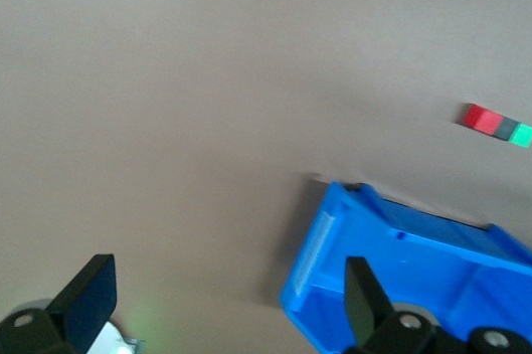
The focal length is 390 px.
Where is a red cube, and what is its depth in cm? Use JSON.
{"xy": [484, 120], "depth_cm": 60.8}
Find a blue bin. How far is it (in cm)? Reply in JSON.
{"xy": [475, 276], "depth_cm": 71.1}
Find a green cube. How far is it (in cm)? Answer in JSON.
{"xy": [524, 134], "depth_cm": 61.9}
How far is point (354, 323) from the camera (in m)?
0.136
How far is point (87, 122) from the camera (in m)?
0.600
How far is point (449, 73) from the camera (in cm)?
60.5
